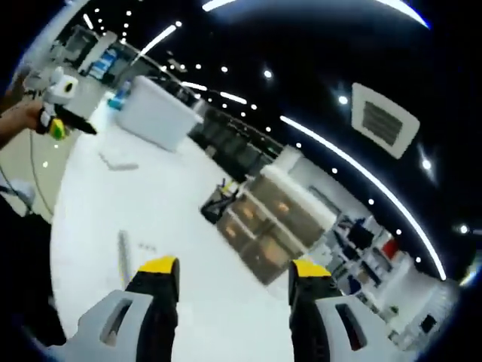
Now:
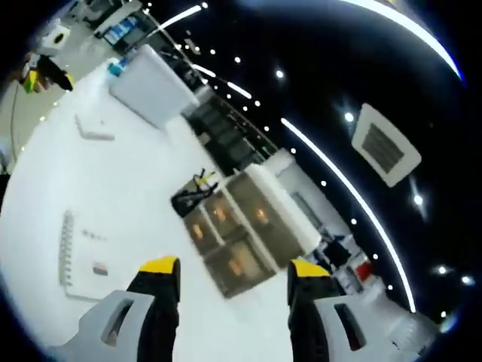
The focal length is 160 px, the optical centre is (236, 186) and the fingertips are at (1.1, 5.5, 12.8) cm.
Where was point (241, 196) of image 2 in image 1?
[262, 195]
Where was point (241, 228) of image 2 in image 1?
[267, 221]
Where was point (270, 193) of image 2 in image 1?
[288, 188]
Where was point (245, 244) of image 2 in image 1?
[270, 236]
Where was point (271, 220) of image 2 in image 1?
[292, 209]
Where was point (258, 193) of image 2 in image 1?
[277, 190]
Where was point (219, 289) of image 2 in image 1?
[257, 279]
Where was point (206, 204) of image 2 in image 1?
[233, 208]
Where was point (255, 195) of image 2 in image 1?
[275, 192]
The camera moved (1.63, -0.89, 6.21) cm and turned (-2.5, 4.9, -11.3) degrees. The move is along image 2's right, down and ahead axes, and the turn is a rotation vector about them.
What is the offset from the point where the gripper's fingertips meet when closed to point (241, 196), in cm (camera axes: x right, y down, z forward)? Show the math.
In image 1: (262, 195)
Lens distortion: small
With the camera's turn undone = (262, 195) rotated by (2.5, -4.9, 11.3) degrees = (247, 192)
Parallax in x = 247 - 241 = 6 px, too small to triangulate
Depth ≈ 34.2 cm
Right of the camera ≈ 0.9 cm
Down from the camera ≈ 2.1 cm
From the fingertips = (right, down, depth) - fingertips = (0.9, 2.1, 34.2) - (1.1, 5.5, 12.8) = (-0.2, -3.4, 21.4) cm
Between the fingers? no
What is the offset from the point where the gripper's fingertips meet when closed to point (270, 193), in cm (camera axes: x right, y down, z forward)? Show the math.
In image 1: (288, 188)
Lens distortion: small
With the camera's turn undone = (288, 188) rotated by (2.5, -4.9, 11.3) degrees = (273, 190)
Parallax in x = 273 - 270 = 3 px, too small to triangulate
Depth ≈ 32.0 cm
Right of the camera = (x - centre x) · depth / focal length = (270 - 236) · 32.0 / 160 = 6.8 cm
Down from the camera = (y - centre y) · depth / focal length = (193 - 186) · 32.0 / 160 = 1.4 cm
From the fingertips = (right, down, depth) - fingertips = (6.8, 1.4, 32.0) - (1.1, 5.5, 12.8) = (5.7, -4.1, 19.2) cm
Between the fingers? no
